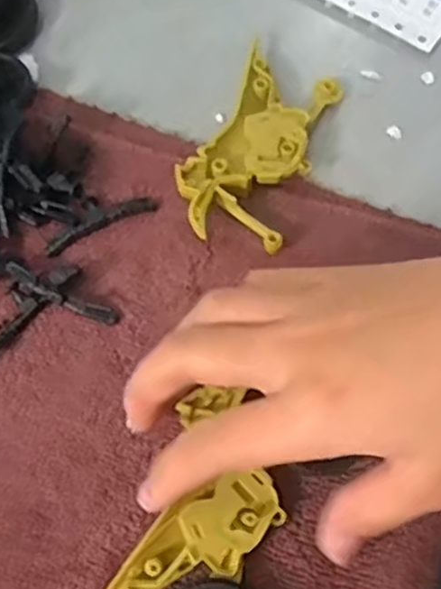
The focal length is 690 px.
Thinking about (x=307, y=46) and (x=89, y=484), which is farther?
(x=307, y=46)

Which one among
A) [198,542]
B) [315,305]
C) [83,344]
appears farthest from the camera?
[83,344]

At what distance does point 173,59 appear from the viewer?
0.338 m

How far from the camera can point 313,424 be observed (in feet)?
0.634

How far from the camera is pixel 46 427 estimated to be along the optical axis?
267mm

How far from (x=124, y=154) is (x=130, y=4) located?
0.296 ft

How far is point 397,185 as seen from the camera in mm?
298

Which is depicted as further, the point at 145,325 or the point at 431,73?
the point at 431,73

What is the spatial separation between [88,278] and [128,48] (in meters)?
0.125

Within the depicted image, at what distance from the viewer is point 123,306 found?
284 mm

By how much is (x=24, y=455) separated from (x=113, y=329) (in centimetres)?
5.9

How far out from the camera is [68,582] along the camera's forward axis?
246 millimetres

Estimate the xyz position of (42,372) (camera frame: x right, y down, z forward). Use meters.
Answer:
(-0.071, 0.032, 0.277)

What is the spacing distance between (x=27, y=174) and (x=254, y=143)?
95 mm

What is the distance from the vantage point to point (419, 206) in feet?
0.964

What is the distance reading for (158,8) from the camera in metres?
0.350

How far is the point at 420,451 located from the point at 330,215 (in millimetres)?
128

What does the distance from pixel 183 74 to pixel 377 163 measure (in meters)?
0.103

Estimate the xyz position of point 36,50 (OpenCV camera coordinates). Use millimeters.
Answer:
(-87, -115, 340)

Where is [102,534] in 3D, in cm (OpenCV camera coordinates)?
(-4.4, 8.9, 25.2)

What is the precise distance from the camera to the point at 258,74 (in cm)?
31.6

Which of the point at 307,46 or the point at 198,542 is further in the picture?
the point at 307,46

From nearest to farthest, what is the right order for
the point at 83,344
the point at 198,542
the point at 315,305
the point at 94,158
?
the point at 315,305 → the point at 198,542 → the point at 83,344 → the point at 94,158
